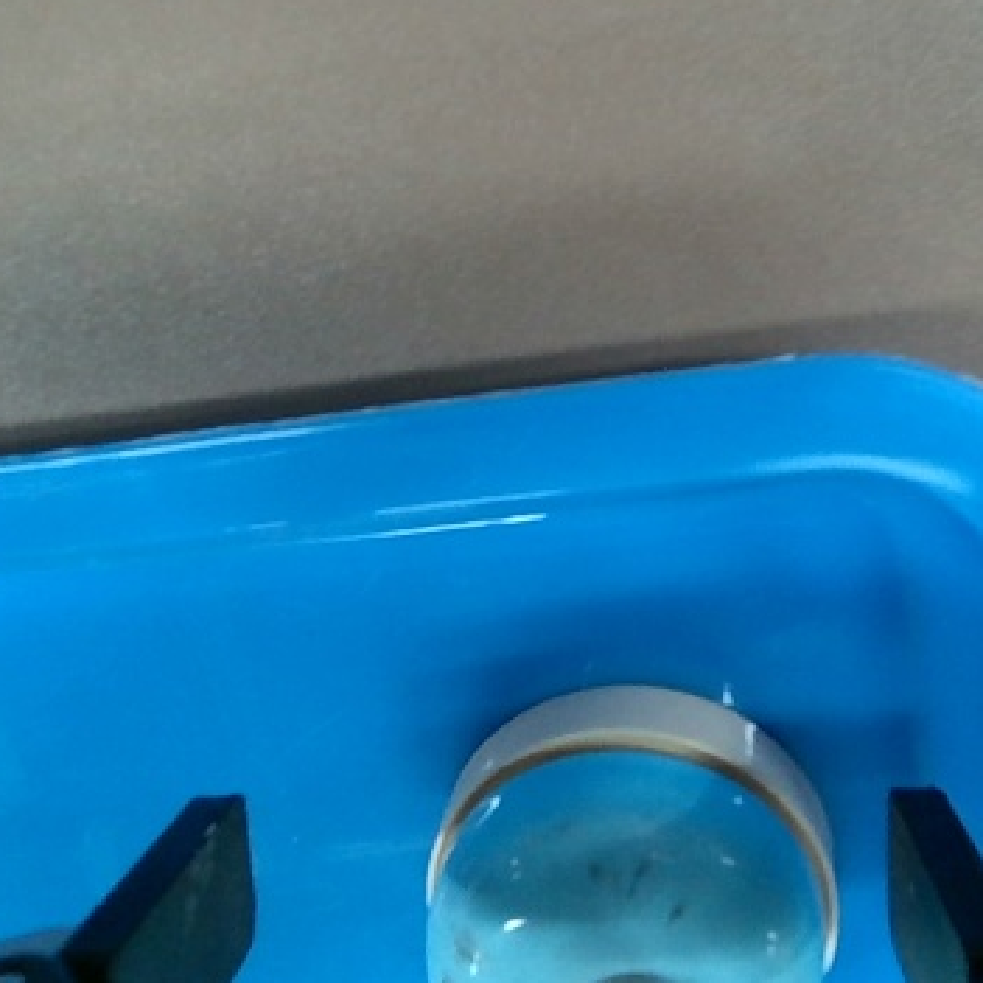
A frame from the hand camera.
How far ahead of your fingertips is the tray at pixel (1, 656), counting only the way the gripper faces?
0.019 m
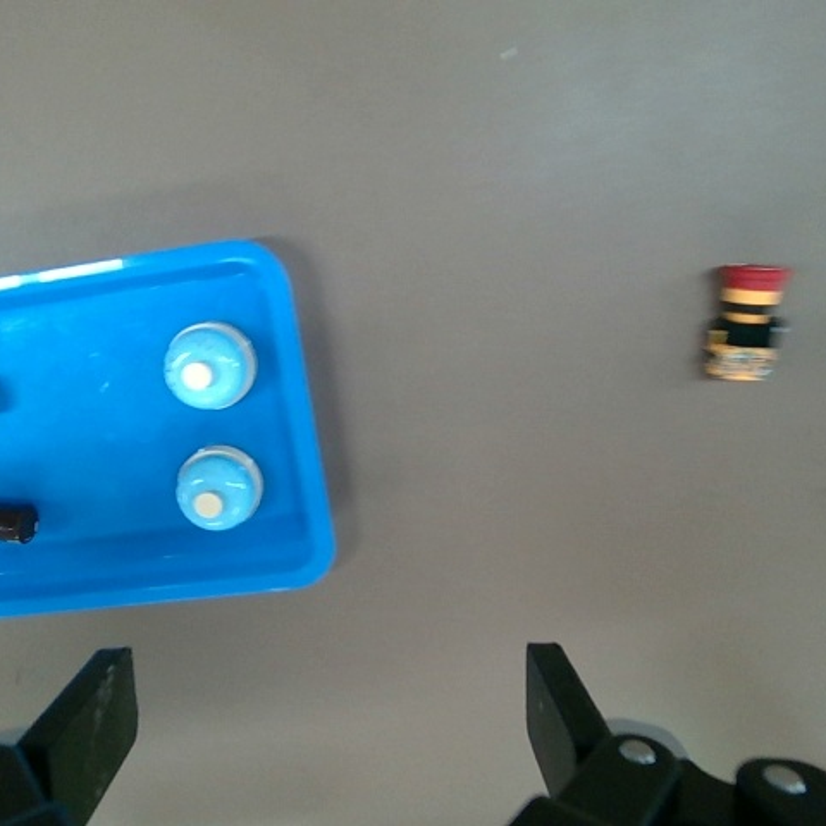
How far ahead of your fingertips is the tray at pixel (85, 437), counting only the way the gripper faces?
0.363 m
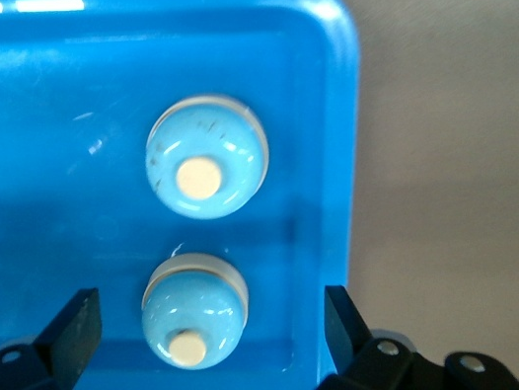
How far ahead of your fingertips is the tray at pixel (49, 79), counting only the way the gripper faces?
0.053 m
